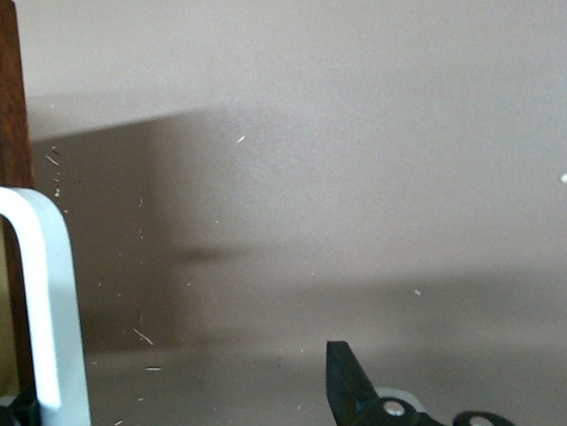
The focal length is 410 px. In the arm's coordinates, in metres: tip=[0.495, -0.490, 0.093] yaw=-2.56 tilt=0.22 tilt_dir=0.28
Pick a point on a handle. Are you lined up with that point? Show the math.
Handle: at (53, 303)
Spot straight below the gripper: (252, 292)
Gap right in the image ≈ -0.028 m
Gap up in the image ≈ 0.036 m (measured parallel to the ground, though from here the point appears below the landing spot)
Image right, in the arm's axes = (cos(yaw), sin(yaw)) = (cos(-2.56), sin(-2.56)) = (-0.836, -0.549)
Image up, in the arm's axes = (-sin(yaw), cos(yaw)) = (0.549, -0.836)
Move = gap right × image right + gap up × image up = -0.028 × (-0.836, -0.549) + 0.036 × (0.549, -0.836) = (0.043, -0.015) m
Target = tip + move = (0.495, -0.490) + (0.043, -0.015) = (0.538, -0.505) m
Distance to move = √(0.043² + (-0.015)²) = 0.046 m
Lined up (within 0.02 m)? 0.046 ≥ 0.02, so no
